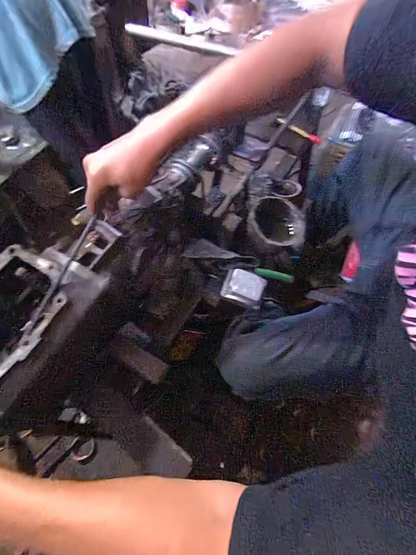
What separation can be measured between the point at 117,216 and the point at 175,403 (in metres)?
0.379

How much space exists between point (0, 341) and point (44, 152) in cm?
108.3

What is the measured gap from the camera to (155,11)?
1979 millimetres

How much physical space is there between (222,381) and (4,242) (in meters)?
1.346

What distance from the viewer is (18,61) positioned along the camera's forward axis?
604 millimetres

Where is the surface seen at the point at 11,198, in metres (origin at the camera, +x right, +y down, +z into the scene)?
(-0.924, -0.371, 1.148)

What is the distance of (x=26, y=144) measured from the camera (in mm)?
1229

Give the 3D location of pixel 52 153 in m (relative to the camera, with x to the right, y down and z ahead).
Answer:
(-0.722, -0.576, 1.135)

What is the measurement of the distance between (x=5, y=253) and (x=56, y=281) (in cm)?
9.9

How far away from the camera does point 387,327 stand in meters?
0.532

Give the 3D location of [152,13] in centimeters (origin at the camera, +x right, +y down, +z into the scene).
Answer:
(-45.9, -217.4, 201.2)

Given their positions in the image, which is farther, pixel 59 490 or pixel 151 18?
pixel 151 18

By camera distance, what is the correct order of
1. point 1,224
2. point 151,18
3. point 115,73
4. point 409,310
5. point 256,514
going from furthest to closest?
point 151,18
point 115,73
point 1,224
point 256,514
point 409,310

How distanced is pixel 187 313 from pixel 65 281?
26.1 centimetres

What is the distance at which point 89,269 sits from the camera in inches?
14.76

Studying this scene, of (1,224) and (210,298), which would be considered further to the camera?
(1,224)

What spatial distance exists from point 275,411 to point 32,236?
1416 mm

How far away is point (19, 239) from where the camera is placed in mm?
1271

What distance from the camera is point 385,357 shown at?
1.726ft

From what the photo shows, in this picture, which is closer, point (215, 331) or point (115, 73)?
point (215, 331)

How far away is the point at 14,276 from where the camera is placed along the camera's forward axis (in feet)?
1.288

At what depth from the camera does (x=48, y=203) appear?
1.263m

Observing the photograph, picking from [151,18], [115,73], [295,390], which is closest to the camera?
[295,390]
